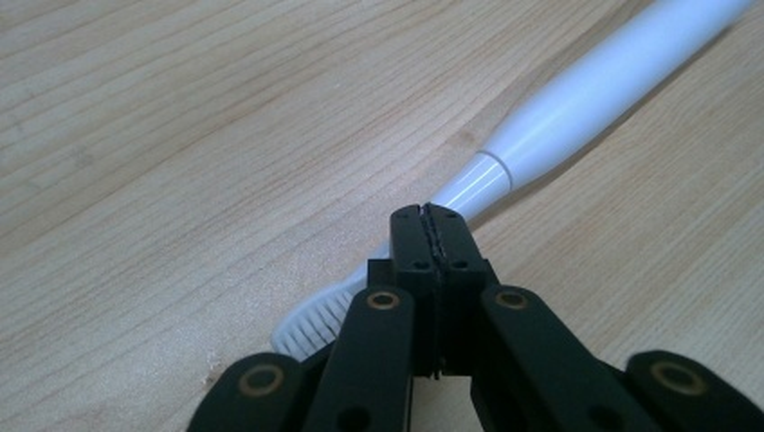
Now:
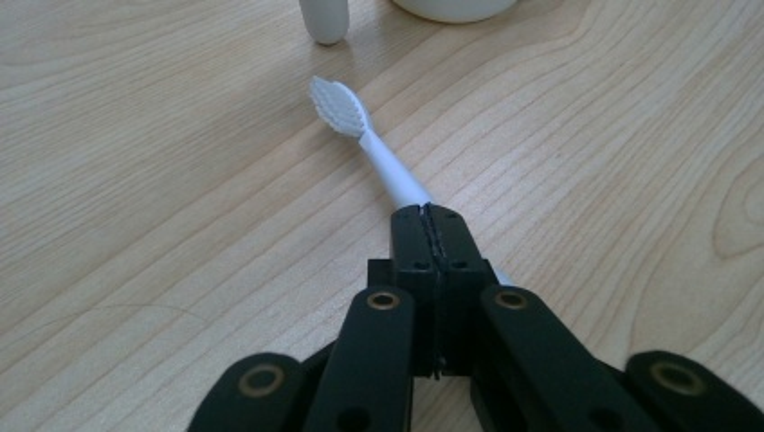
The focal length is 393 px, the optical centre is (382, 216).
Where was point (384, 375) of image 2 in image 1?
on the gripper
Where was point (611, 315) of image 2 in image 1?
[608, 19]
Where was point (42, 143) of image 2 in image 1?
out of view
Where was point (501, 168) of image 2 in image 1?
out of view
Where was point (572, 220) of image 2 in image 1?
out of view
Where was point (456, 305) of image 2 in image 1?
on the gripper
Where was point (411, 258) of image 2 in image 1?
on the gripper
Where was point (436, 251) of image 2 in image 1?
on the gripper
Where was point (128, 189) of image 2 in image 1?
out of view
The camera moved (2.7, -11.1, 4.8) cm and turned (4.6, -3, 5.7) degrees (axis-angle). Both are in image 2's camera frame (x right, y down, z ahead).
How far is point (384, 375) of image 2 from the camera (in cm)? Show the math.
Match in image 1: it moves with the camera, so can't triangulate
Depth by eye ≈ 5.5 cm
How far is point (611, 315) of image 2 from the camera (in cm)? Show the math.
Match in image 1: (608, 19)
Lens distortion: small
Without the rotation = (608, 19) rotated by (-4.6, 3, -5.7) degrees = (607, 30)
Shift in y = 30 - 315 = -285 px
Pixels from centre = 30 - 216 = -186 px
Depth = (focal length * move down - pixels from centre * move ahead) / shift = (393 * (-11.1) - (-186) * 4.8) / (-285) = (-4362.3 - (-892.8)) / (-285) = -3469.5 / (-285) = 12.2 cm
